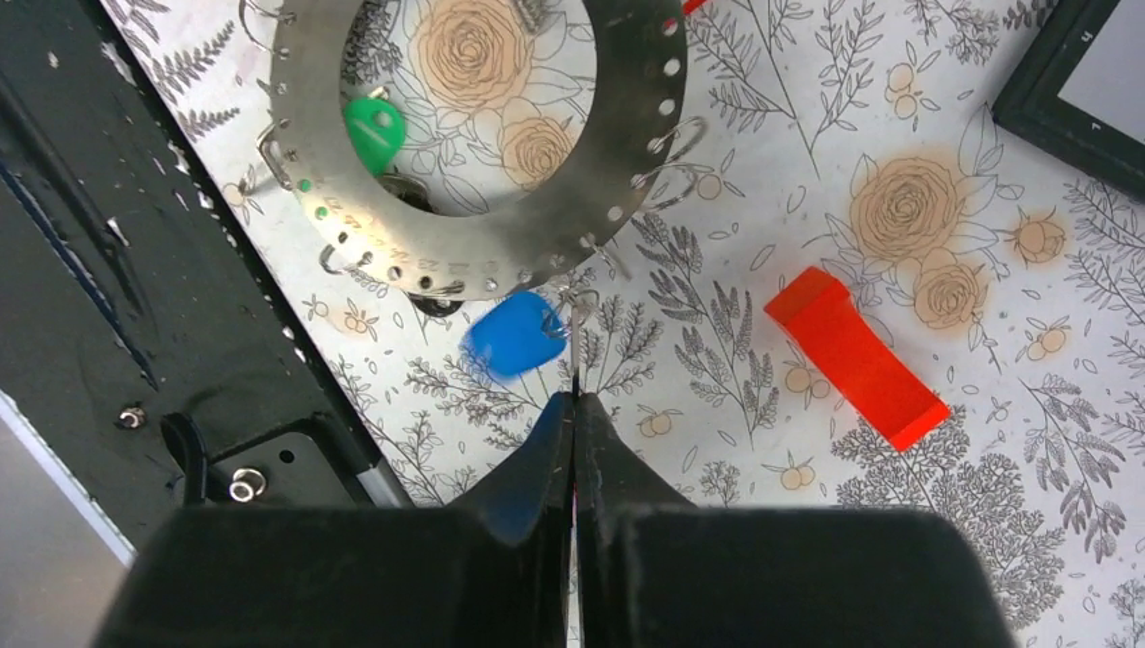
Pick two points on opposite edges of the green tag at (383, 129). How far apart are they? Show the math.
Real size: about 2.0 cm
Edges: (352, 143), (404, 120)
Size in the image = sqrt((404 - 352)^2 + (143 - 120)^2) = 57 px
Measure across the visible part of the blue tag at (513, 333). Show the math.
Real size: about 2.9 cm
Edges: (494, 308), (538, 366)
Size in the image = sqrt((538 - 494)^2 + (366 - 308)^2) = 73 px
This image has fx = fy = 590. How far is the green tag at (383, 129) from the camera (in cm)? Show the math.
Depth = focal length * real size / size in the image = 590 * 2.0 / 57 = 20.7 cm
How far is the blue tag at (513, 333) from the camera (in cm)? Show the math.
Depth = focal length * real size / size in the image = 590 * 2.9 / 73 = 23.4 cm
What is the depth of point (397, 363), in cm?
23.9
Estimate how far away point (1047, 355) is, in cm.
24.3
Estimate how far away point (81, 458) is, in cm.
24.5
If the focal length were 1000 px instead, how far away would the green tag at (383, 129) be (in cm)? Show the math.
Depth = focal length * real size / size in the image = 1000 * 2.0 / 57 = 35.1 cm
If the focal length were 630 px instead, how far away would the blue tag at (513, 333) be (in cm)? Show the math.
Depth = focal length * real size / size in the image = 630 * 2.9 / 73 = 25.0 cm
